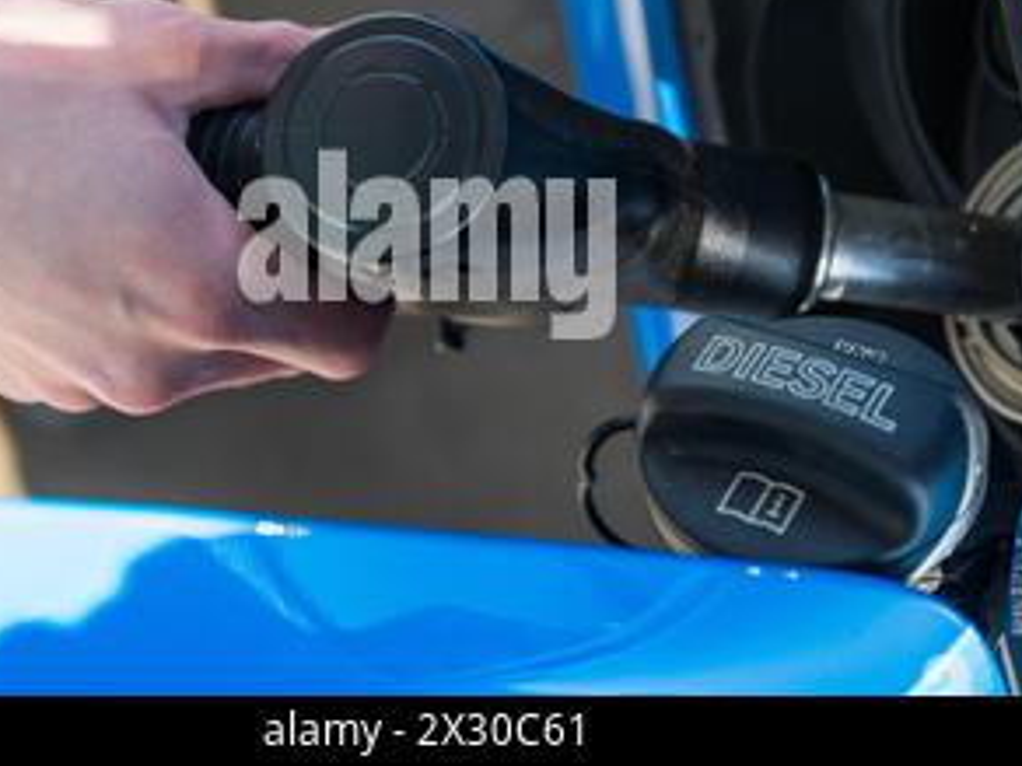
Q: Could you estimate how far the black fuel nozzle @ (568, 141) is from the camera?
A) 6.4 inches B) 12.1 inches C) 3.4 inches D) 22.9 inches
A: D)
Q: Distance of the black fuel cap @ (813, 445) from the lens?
A) 23.7 inches B) 50.3 inches C) 227.8 inches D) 107.1 inches
A: A)
Q: depth from camera for the spot at (799, 15)
A) 31.6 inches B) 49.4 inches C) 20.2 inches D) 77.3 inches
A: A)
Q: Tell me how far into the scene the spot at (764, 414) sits, measured from the camera.
A) 23.9 inches B) 43.0 inches
A: A)
Q: How far away from the viewer does the spot at (589, 173) sit?
A) 14.3 inches B) 8.9 inches C) 22.9 inches
A: C)
Q: Find the distance between the black fuel nozzle @ (568, 141) and the spot at (589, 173).
A: 0.3 inches
